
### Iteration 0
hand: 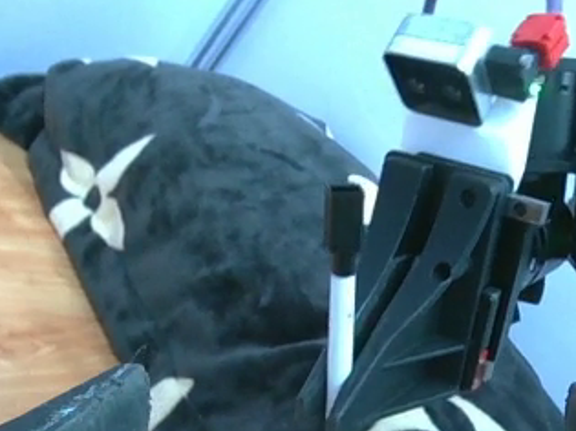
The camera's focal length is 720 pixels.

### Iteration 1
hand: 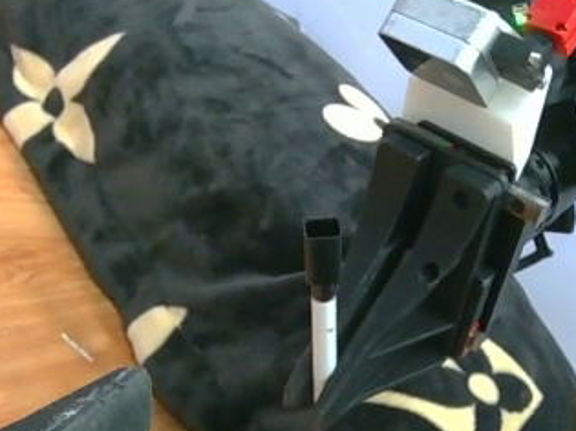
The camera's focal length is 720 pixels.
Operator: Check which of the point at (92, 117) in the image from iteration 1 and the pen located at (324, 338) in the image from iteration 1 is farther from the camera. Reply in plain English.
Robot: The point at (92, 117) in the image from iteration 1, I'd say.
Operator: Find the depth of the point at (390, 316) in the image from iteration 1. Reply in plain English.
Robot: Roughly 0.293 meters.
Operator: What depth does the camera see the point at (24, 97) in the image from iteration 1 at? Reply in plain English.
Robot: I'd say 0.631 meters.
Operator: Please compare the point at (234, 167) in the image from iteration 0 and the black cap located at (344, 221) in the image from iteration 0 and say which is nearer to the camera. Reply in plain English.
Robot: The black cap located at (344, 221) in the image from iteration 0 is the nearer one.
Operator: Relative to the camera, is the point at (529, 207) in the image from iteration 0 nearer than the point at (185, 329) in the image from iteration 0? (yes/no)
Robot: Yes.
